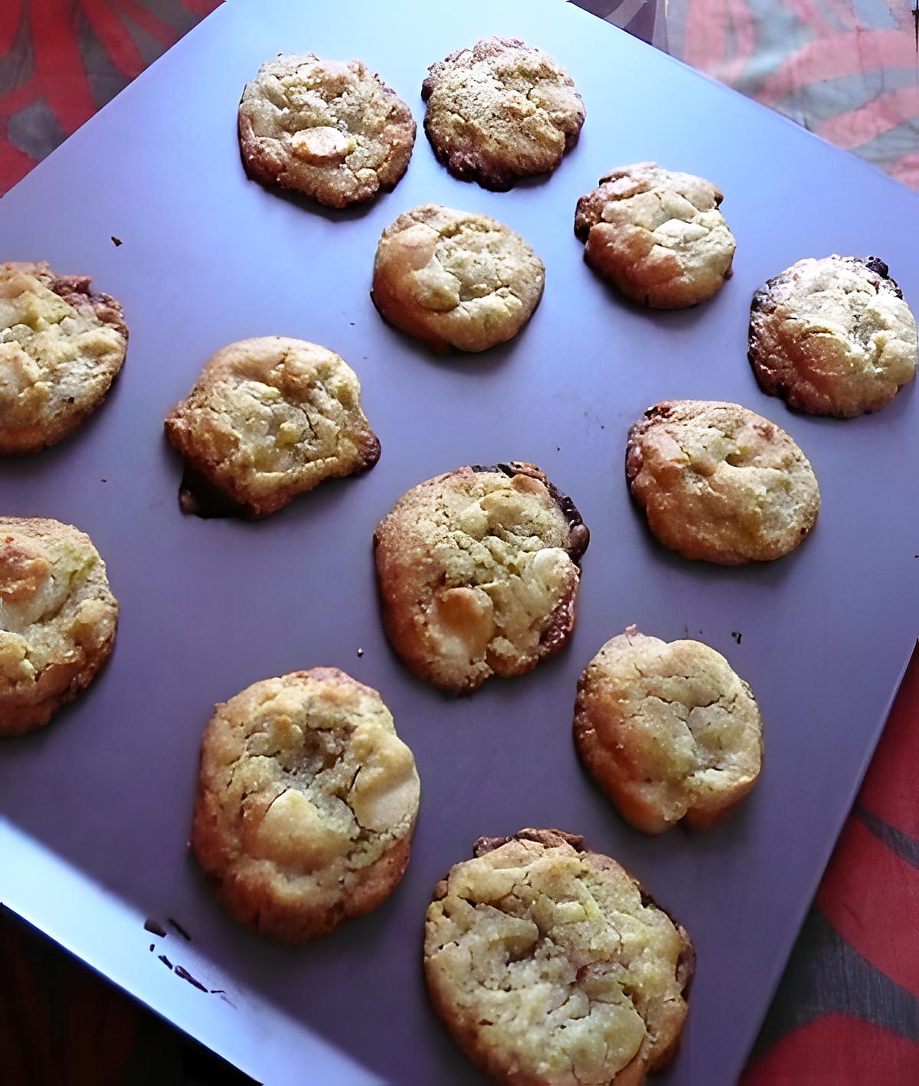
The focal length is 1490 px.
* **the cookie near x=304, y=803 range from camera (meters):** 0.388
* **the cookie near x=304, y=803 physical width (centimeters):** 7.2
